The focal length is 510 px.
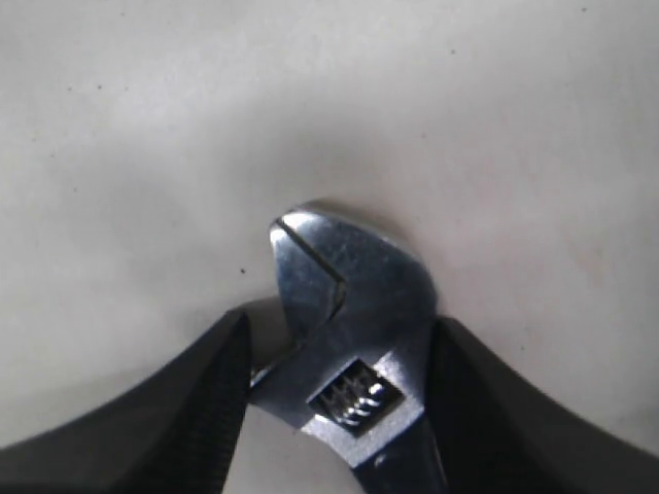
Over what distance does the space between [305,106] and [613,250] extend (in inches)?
3.19

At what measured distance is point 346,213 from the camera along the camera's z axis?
12.1 cm

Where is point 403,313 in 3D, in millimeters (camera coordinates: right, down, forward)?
(17, 20, 117)

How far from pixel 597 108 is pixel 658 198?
0.03m

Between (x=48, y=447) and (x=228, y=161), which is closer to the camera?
(x=48, y=447)

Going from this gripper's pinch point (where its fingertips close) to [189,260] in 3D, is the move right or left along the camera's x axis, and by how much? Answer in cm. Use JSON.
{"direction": "left", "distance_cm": 3.5}

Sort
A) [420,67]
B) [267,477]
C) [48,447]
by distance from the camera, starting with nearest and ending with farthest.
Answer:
[48,447] → [420,67] → [267,477]

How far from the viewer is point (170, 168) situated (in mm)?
118

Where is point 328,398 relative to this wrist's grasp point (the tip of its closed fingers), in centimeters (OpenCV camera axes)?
(-0.1, 0.7, 0.1)

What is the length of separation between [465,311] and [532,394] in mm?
42

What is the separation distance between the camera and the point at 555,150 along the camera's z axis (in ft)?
0.39

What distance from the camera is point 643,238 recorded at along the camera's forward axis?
0.401ft

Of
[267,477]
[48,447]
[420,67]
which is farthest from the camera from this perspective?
[267,477]

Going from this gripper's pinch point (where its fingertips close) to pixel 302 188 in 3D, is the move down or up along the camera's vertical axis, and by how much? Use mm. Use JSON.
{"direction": "up", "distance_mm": 43}

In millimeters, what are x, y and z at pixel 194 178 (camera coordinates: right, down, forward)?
(-31, -11, 119)

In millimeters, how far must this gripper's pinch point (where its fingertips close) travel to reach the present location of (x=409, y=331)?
20

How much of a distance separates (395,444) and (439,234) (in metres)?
0.05

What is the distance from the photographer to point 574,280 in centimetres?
12.4

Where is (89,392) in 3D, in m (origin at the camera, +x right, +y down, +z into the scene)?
(-0.061, 0.042, 0.130)

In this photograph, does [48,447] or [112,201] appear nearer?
[48,447]

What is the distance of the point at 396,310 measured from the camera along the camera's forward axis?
11.7cm

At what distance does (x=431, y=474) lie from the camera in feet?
0.41

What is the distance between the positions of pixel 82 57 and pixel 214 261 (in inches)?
2.13

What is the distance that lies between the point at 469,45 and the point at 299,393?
89 mm

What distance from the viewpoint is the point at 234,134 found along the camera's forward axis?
0.12m

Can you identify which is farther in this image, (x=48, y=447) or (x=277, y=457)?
(x=277, y=457)

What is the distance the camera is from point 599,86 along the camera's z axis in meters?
0.12
